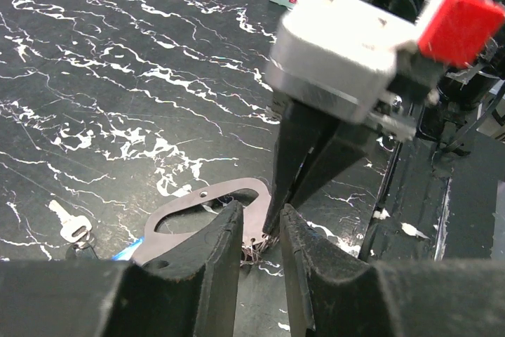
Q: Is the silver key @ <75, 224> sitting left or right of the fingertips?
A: left
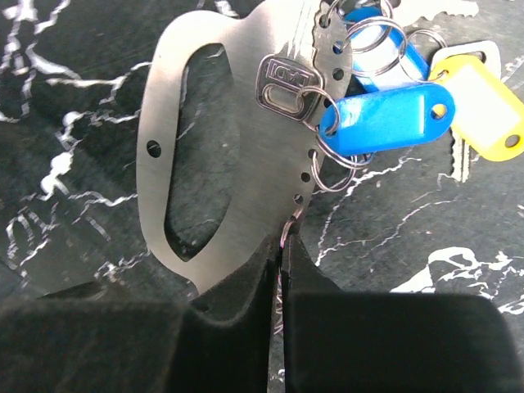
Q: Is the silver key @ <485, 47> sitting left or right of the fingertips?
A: right
